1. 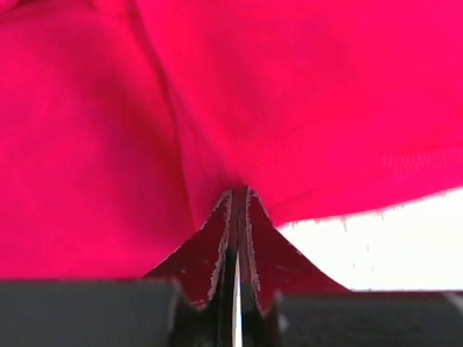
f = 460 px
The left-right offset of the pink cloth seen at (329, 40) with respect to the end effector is 2.9 cm right.
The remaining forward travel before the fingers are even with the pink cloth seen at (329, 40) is 3.6 cm.
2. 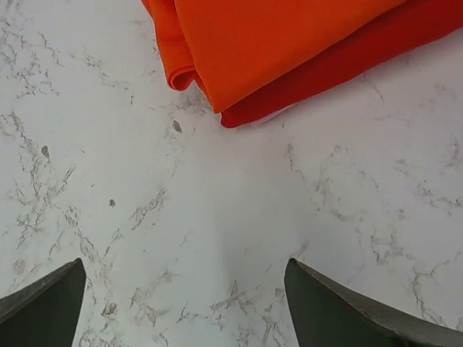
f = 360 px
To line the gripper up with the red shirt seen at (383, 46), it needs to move 11.7 cm right.
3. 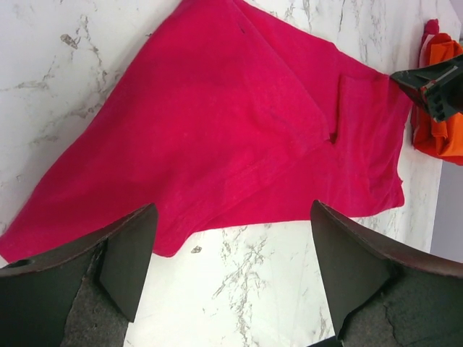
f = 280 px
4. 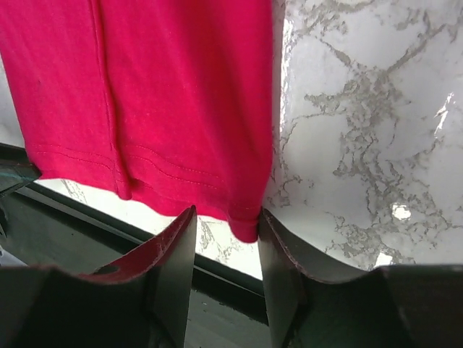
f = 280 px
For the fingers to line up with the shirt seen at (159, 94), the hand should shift 3.5 cm left.
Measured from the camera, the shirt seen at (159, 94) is 14.7 cm away.
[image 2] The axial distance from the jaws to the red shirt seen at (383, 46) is 13.1 cm.
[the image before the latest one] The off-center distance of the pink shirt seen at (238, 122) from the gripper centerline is 0.5 cm right.
